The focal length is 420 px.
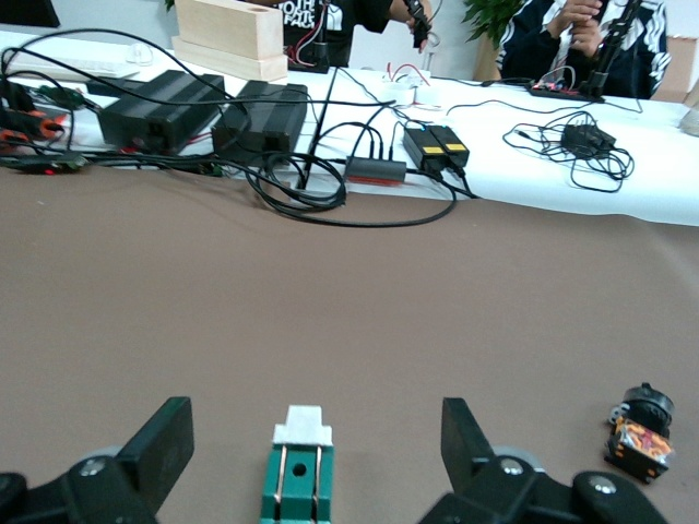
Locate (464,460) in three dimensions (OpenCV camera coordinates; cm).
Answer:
(3.2, 5.5, 12.0)

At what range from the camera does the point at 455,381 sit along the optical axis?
0.376m

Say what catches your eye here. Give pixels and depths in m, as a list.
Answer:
- switch (297, 475): 0.263 m

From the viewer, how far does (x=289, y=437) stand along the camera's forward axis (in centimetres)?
27.3

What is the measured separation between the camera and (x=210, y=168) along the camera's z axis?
0.623 m

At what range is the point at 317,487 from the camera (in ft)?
0.829

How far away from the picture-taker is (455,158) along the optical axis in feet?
2.307

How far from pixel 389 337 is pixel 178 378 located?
0.192 m

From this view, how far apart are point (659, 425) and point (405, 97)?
814 millimetres

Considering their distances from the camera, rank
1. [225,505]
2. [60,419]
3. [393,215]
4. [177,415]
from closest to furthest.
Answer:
[177,415] → [225,505] → [60,419] → [393,215]

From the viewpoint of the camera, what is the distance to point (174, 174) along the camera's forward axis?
612mm

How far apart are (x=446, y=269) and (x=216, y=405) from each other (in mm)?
292

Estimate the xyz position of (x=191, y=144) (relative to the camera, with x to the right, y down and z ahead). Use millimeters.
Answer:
(-266, -202, 695)

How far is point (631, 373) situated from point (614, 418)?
0.246 feet

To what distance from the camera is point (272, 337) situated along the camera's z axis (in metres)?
0.398

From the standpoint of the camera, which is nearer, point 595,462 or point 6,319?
point 595,462

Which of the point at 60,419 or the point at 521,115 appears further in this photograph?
the point at 521,115

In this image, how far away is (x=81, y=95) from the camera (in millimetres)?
782
